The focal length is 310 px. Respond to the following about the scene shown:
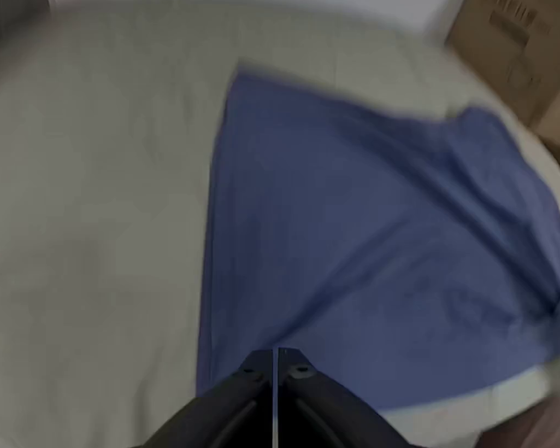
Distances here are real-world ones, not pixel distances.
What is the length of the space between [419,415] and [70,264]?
0.375 meters

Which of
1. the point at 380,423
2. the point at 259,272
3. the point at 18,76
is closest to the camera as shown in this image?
the point at 380,423

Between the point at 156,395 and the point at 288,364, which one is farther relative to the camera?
the point at 156,395

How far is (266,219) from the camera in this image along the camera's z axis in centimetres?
33.6

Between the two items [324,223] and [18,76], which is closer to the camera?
[324,223]

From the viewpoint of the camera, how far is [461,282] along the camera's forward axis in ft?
1.090

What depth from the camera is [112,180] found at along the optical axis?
338 mm

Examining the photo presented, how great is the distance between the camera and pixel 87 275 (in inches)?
10.39

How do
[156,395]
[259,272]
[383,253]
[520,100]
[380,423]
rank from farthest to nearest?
1. [520,100]
2. [383,253]
3. [259,272]
4. [156,395]
5. [380,423]

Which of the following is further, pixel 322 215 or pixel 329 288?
pixel 322 215

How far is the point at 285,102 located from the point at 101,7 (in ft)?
2.722

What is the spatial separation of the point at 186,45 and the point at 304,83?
281mm

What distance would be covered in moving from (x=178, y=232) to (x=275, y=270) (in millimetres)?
107

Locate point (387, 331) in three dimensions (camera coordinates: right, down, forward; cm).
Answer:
(10.6, 10.6, 28.4)

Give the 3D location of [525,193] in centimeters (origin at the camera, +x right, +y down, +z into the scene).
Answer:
(44.4, -5.5, 44.8)

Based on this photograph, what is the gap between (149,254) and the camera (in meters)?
0.290

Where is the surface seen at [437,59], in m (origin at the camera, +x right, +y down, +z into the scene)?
(0.508, -0.527, 0.826)

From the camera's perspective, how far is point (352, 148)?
0.429 meters

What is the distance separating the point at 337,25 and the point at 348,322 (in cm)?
89.1

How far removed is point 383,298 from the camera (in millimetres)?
305

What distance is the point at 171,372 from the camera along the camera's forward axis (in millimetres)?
230

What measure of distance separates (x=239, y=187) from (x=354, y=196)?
0.140 meters

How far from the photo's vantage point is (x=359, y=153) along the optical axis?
0.425 meters
